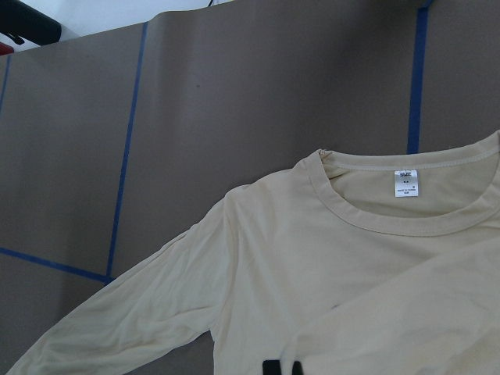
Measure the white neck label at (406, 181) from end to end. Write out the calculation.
Physical size ≈ 2.6 cm
Endpoints: (406, 169), (406, 196)
Apparent size = 196 − 169 = 27 px
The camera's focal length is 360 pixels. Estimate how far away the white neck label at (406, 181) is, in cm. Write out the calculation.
Depth = focal length × physical size / apparent size = 360 × 2.6 / 27 = 34.7 cm
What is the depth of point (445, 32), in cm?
35.1
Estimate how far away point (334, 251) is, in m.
0.37
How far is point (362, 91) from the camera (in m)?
0.38
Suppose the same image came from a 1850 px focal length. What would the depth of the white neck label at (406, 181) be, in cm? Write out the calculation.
Depth = focal length × physical size / apparent size = 1850 × 2.6 / 27 = 178.1 cm
